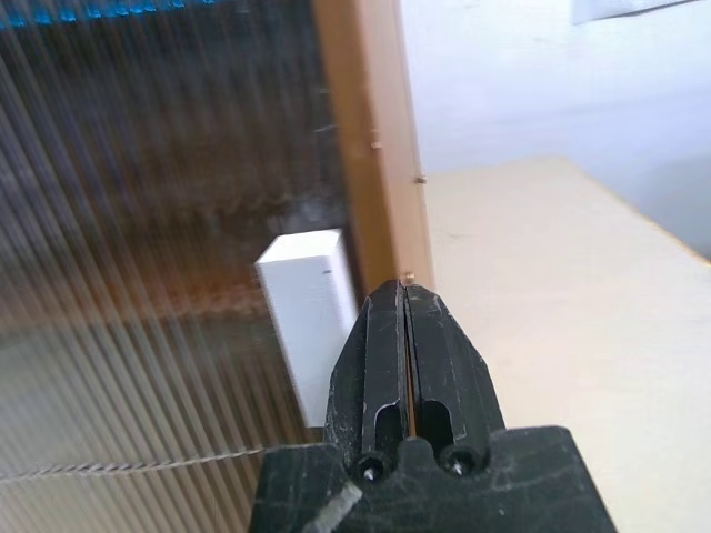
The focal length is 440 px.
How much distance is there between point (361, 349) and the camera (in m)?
0.083

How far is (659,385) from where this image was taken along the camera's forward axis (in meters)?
0.285

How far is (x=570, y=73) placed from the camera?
784 millimetres

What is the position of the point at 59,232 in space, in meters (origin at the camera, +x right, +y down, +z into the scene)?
(-0.094, -0.011, 0.140)

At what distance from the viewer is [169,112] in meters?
0.120

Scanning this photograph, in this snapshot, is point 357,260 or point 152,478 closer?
point 357,260

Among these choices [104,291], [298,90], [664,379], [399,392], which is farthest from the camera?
[664,379]

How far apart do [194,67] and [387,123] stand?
52mm

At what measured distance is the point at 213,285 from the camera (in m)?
0.128

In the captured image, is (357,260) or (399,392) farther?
(357,260)

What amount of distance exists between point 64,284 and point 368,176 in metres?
0.112

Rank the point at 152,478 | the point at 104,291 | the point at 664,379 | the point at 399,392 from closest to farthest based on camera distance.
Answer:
the point at 399,392 → the point at 104,291 → the point at 152,478 → the point at 664,379

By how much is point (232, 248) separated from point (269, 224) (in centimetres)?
1.4

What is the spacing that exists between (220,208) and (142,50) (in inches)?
1.81

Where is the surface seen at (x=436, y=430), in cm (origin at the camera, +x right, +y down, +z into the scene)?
(1.4, 2.7, 7.1)

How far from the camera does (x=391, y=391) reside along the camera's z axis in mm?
72

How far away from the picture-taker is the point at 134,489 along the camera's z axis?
197 millimetres

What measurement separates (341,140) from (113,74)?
2.93 inches

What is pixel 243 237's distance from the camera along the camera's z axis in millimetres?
120

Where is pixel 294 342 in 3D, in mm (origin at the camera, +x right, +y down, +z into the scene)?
(-15, 20, 114)

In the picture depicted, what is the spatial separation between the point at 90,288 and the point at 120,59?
0.233ft

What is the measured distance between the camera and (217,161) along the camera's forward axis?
0.118 metres
